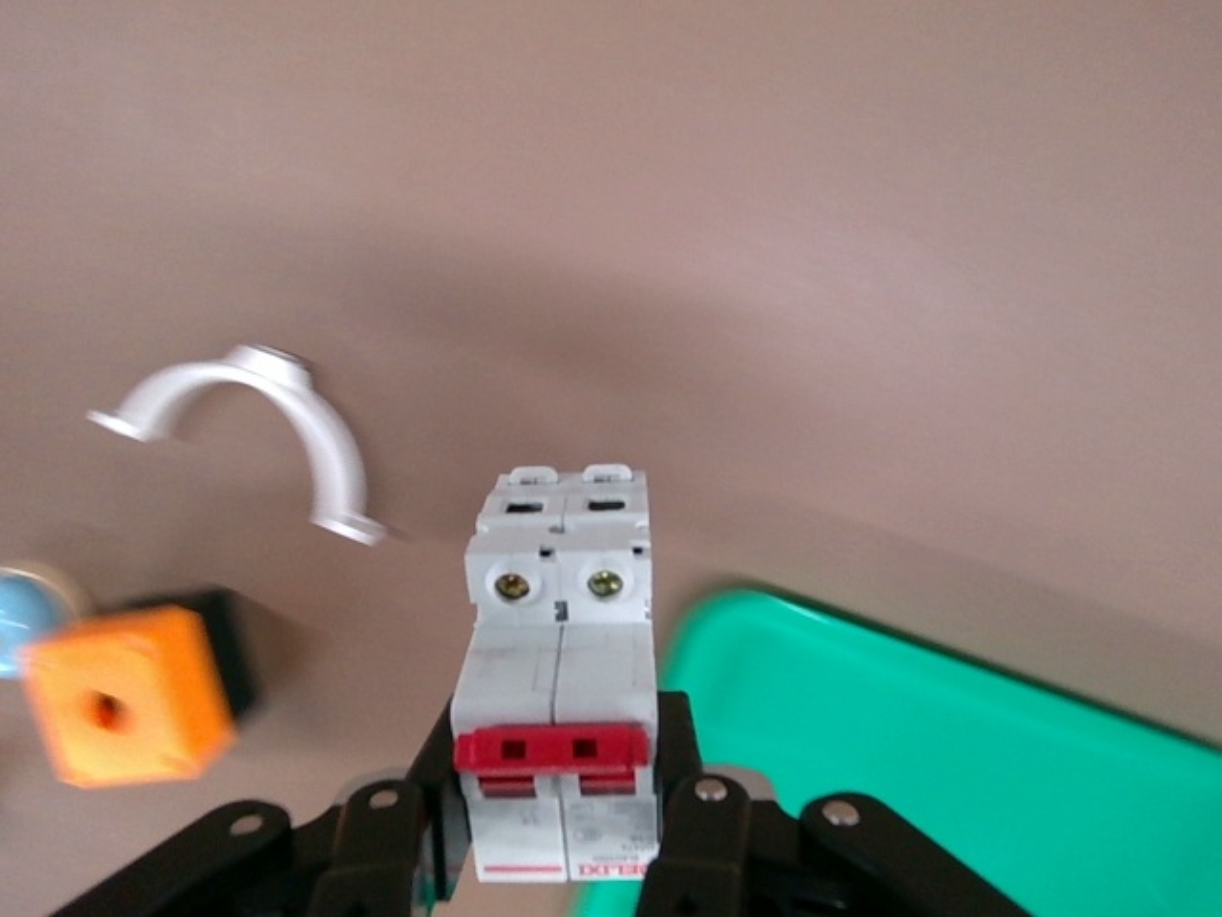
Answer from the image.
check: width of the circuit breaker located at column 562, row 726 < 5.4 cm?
yes
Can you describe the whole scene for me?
A black gripper holds a white two-pole circuit breaker with a red switch bar above a plain brownish surface. To the left are a curved white plastic piece, an orange and black block with a hole in its orange face, and a round light-blue object cut off by the edge of the photo. A green tray-like object fills the lower right.
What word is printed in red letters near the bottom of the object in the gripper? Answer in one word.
DELIXI
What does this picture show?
It shows a robotic-style gripper grasping a white and red circuit breaker over a brownish surface with a few other objects and a green tray nearby.
